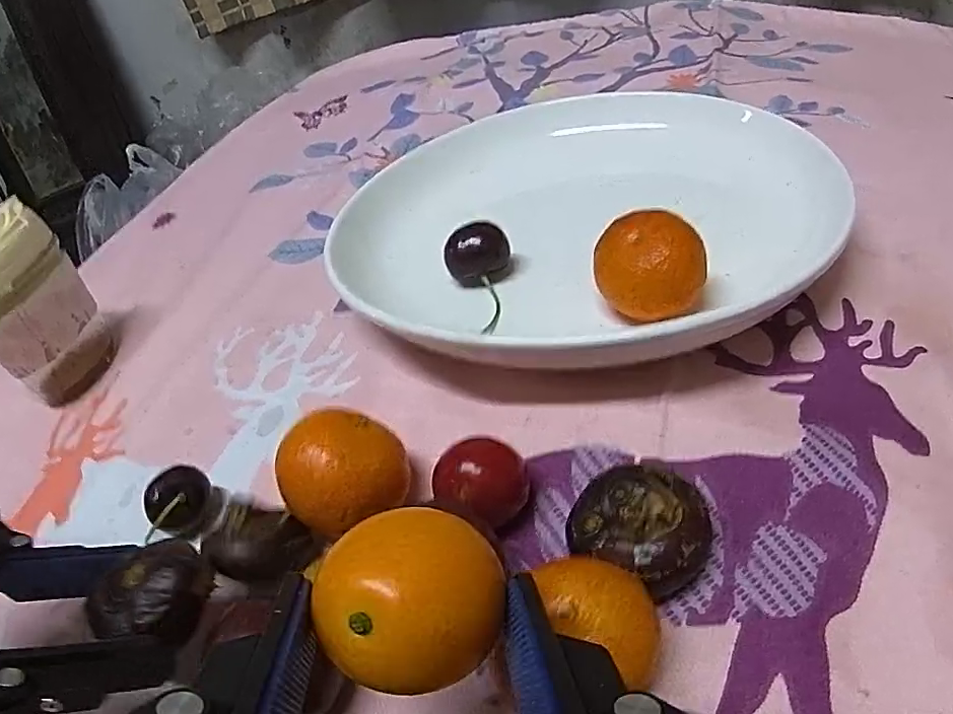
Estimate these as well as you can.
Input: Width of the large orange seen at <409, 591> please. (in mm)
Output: 36
